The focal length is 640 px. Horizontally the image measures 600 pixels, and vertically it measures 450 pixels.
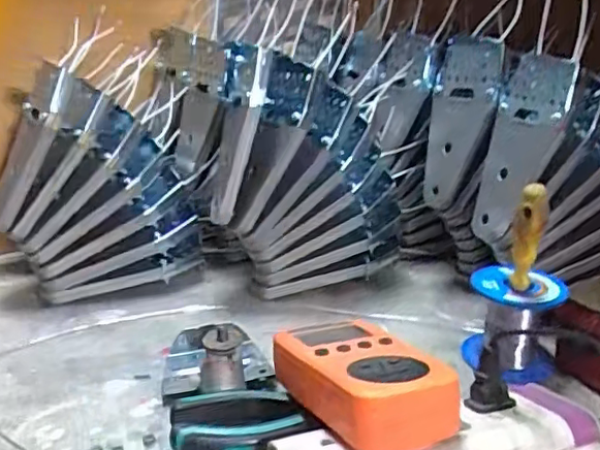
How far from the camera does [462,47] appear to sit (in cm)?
54.7

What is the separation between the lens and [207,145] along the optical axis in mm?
571

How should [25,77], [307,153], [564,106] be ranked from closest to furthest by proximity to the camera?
[564,106], [307,153], [25,77]

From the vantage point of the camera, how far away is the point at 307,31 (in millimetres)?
710

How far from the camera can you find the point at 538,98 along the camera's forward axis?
477 mm

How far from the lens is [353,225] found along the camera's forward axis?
1.794ft

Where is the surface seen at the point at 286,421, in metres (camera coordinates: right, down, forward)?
(-0.008, 0.113, 0.363)

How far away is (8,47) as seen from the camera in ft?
1.679

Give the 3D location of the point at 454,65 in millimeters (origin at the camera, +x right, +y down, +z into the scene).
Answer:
(132, -136, 551)

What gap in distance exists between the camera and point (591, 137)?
1.522 ft

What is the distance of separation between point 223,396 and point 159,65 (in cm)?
38.2

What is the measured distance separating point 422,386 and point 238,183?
0.255 m

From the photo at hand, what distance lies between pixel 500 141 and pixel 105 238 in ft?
1.075

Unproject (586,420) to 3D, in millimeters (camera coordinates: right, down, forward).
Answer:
(157, 107, 350)

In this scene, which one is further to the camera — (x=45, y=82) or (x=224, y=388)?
(x=45, y=82)

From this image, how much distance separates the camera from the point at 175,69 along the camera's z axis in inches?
25.44

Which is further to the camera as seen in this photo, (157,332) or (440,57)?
(440,57)

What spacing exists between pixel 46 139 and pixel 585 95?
0.410m

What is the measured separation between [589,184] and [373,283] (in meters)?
0.194

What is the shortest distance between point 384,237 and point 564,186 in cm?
15.6

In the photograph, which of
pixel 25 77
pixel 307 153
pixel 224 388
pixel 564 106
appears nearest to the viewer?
pixel 224 388

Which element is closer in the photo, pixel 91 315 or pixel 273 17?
pixel 91 315

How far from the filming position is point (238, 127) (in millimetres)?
520
